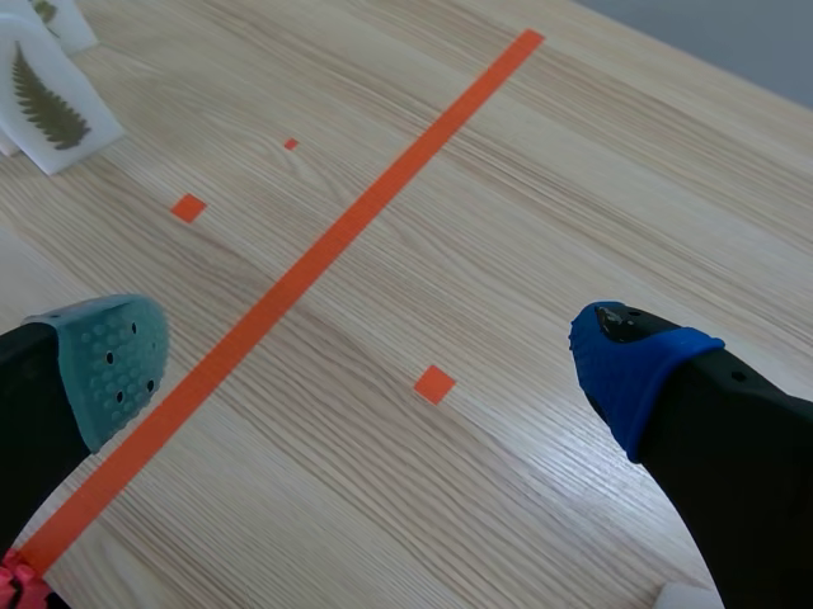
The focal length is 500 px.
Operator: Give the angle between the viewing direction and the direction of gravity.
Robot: 25 deg.
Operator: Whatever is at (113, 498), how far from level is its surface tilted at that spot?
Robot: 0 deg.
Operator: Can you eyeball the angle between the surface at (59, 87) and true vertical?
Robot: 4 deg.
